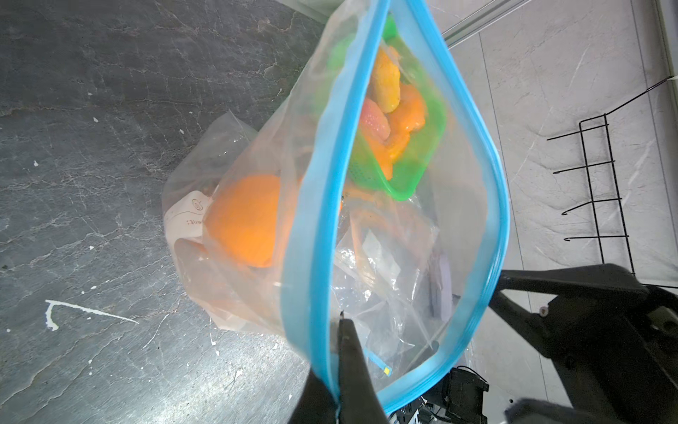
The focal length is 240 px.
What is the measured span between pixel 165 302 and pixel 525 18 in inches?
35.13

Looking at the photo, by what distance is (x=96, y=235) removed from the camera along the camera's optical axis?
227 mm

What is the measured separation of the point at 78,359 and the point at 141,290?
0.06 m

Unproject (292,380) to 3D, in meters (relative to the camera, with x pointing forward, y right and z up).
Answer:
(0.341, -0.066, -0.239)

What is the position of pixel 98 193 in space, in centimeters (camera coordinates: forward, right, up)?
(23.1, -23.4, 0.9)

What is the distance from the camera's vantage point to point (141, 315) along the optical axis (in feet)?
0.79

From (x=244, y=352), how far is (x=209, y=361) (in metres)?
0.04

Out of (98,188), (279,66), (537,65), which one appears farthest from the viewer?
(537,65)

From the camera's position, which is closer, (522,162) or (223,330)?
(223,330)

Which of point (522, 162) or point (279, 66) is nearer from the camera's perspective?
point (279, 66)

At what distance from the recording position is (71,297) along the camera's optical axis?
0.21 meters

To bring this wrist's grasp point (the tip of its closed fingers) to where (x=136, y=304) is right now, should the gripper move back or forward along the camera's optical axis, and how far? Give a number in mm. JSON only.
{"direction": "forward", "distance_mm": 144}

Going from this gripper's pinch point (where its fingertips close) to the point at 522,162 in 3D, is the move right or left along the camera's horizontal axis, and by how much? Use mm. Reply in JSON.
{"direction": "right", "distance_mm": 484}

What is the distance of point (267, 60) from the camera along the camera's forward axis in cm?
38.1

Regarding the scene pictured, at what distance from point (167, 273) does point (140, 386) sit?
10.2 centimetres

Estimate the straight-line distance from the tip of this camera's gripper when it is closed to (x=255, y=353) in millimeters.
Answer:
277

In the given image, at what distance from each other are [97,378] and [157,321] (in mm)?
55

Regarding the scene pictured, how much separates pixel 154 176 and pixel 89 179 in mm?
50

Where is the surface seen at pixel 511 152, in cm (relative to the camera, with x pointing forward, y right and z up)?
(63.9, 46.5, 12.6)

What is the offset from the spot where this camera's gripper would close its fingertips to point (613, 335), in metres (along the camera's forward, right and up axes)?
(0.031, 0.146, -0.016)

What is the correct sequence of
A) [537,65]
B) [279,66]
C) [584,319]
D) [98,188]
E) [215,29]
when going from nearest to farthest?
[584,319]
[98,188]
[215,29]
[279,66]
[537,65]

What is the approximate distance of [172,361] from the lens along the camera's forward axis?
253 mm

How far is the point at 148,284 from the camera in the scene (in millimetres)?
248

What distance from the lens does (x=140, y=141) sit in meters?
0.26

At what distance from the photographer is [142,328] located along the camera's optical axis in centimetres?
24.0

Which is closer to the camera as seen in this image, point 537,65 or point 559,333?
point 559,333

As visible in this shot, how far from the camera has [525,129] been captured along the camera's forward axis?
0.61 metres
